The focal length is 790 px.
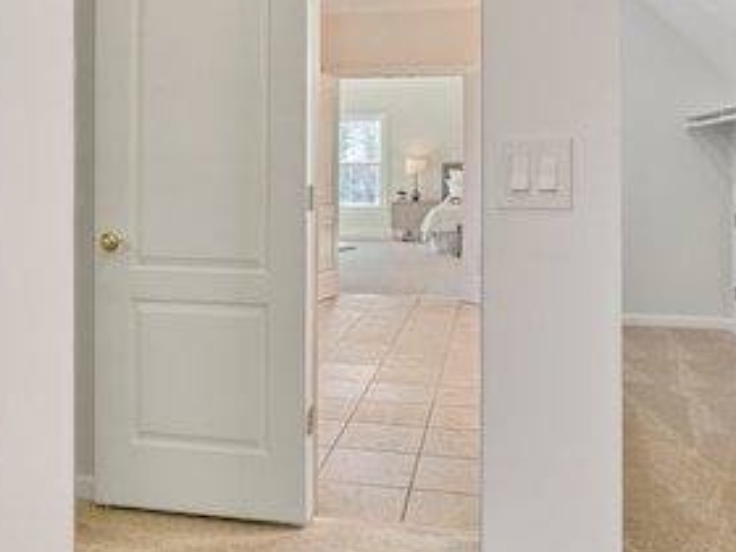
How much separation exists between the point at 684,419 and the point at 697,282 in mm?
1625

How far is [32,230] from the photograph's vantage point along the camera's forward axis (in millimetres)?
1461

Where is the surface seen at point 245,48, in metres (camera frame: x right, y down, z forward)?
(-0.23, -0.44, 1.46)

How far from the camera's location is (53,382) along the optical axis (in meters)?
1.50

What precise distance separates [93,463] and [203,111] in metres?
0.72

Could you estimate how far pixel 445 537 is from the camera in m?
1.50

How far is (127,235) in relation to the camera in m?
1.53

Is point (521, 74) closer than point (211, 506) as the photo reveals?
Yes

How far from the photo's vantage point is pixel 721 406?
3.91 meters

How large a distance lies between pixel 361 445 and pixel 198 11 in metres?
0.91

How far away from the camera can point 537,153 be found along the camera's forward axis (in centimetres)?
128

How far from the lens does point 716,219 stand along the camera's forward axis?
5.12 meters

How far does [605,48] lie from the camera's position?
4.10 ft

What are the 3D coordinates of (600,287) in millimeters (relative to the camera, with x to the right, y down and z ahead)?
(362, 11, 1307)

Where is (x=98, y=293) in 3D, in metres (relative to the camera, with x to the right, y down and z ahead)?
(-0.54, 0.03, 1.54)

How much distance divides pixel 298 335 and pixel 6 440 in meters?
0.60

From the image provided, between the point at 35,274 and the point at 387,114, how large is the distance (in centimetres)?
74

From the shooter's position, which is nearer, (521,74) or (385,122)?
(521,74)

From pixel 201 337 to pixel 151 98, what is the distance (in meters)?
0.48

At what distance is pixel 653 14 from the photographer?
496 cm

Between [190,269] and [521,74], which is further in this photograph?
[190,269]
